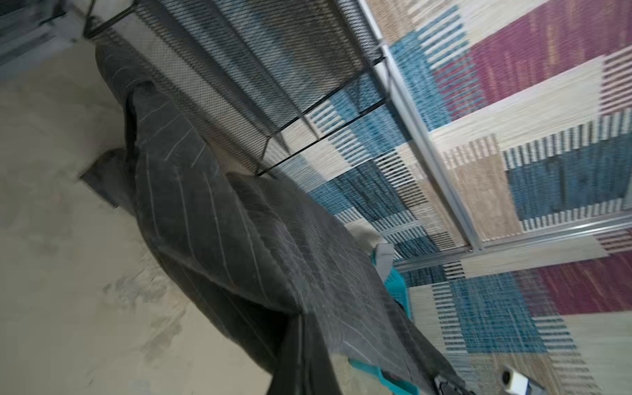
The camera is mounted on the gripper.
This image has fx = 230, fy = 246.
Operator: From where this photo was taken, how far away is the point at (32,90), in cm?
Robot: 30.3 cm
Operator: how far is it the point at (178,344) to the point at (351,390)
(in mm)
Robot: 491 mm
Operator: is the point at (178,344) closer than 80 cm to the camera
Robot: Yes
